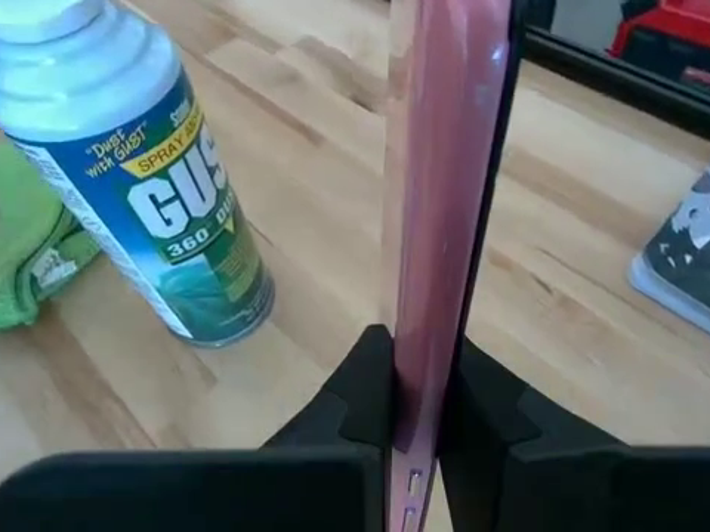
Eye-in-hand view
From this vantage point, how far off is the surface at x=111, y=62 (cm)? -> Seen from the camera, the surface at x=111, y=62 lies at a depth of 15.5 centimetres.
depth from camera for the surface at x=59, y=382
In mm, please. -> The surface at x=59, y=382 is at a depth of 278 millimetres.
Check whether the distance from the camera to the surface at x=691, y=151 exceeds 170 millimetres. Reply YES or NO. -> YES
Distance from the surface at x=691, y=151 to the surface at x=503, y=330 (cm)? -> Measured point to point, the surface at x=503, y=330 and the surface at x=691, y=151 are 21.3 centimetres apart.
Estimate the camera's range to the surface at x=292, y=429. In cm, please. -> From the lens, the surface at x=292, y=429 is about 6.2 centimetres away.
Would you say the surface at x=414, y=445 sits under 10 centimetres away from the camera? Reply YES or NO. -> YES
